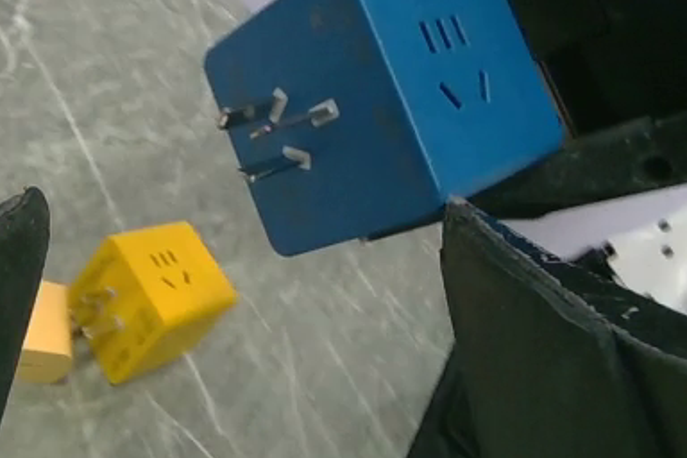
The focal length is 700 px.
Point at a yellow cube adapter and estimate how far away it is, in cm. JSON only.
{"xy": [151, 294], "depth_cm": 35.1}
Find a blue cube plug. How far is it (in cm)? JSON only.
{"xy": [381, 93], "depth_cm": 14.7}
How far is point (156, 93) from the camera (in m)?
0.606
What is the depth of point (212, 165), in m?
0.577
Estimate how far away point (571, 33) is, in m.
0.213
